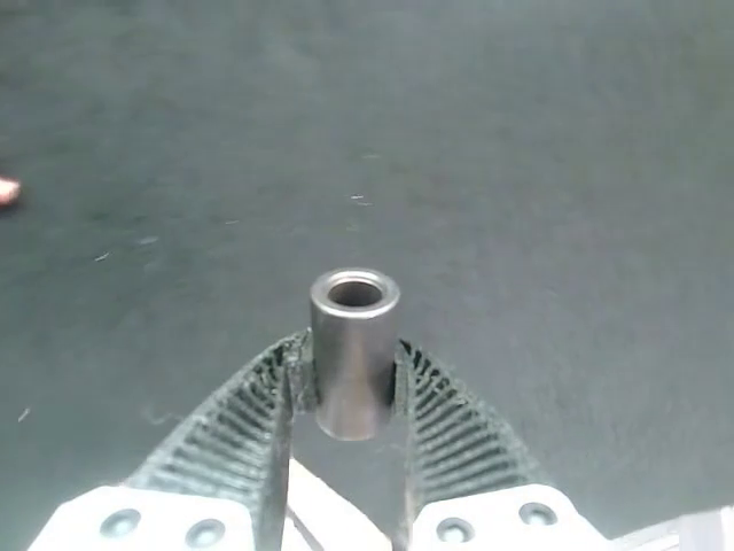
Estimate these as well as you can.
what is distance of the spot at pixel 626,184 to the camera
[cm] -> Looks like 26.0 cm.
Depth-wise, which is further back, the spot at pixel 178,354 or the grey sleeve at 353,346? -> The spot at pixel 178,354, by depth.
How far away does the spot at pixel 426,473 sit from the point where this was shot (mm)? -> I'd say 87 mm.
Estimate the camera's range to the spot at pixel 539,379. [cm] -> 25.2 cm or so.
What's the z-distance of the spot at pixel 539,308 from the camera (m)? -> The spot at pixel 539,308 sits about 0.251 m away.
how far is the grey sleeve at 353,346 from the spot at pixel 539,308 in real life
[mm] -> Somewhere around 165 mm.
